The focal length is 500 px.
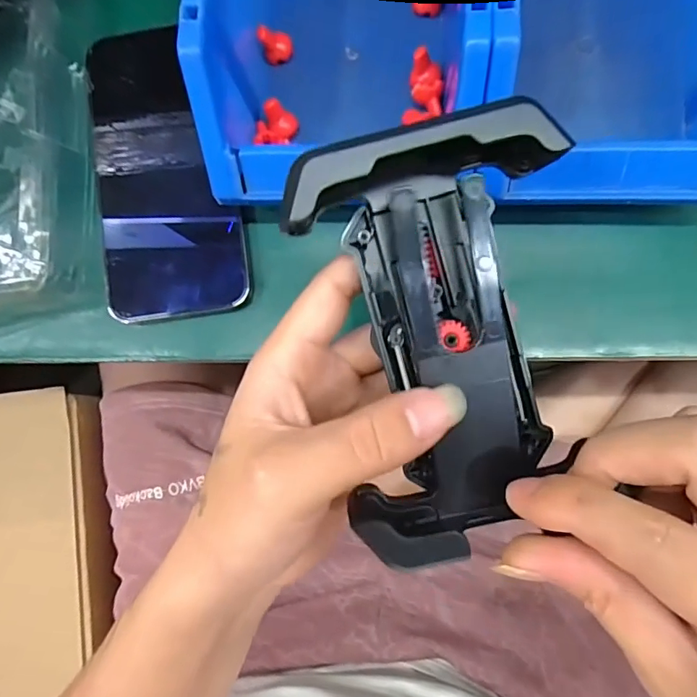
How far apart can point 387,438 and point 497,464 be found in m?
0.046

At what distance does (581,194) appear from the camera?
0.224 metres

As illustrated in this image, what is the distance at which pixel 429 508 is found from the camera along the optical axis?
0.175 metres

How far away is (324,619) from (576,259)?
29.8cm

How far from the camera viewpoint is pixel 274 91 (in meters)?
0.271

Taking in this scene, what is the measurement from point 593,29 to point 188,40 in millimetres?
206

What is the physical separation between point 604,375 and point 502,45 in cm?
35.1

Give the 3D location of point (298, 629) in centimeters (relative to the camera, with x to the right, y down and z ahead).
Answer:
(-3.6, 20.3, 36.3)

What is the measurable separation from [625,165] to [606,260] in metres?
0.050

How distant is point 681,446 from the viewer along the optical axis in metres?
0.128

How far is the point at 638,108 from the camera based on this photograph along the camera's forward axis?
0.812 ft

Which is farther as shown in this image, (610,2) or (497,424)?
(610,2)

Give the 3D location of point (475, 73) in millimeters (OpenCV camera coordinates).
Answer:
(49, -106, 193)

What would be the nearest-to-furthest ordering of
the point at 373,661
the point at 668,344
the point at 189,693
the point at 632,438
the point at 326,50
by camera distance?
the point at 632,438, the point at 189,693, the point at 668,344, the point at 326,50, the point at 373,661

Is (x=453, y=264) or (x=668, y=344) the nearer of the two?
(x=453, y=264)

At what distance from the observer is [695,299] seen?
0.799 feet

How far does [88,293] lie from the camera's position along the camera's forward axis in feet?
0.871

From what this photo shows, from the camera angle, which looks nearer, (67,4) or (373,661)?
(67,4)

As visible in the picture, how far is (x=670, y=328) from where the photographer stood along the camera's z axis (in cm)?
24.4

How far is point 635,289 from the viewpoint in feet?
0.815

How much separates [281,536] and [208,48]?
7.42 inches

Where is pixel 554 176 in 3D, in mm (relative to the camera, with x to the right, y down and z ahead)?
(91, -76, 222)

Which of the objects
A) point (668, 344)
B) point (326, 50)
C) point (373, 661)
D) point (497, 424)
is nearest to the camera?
point (497, 424)
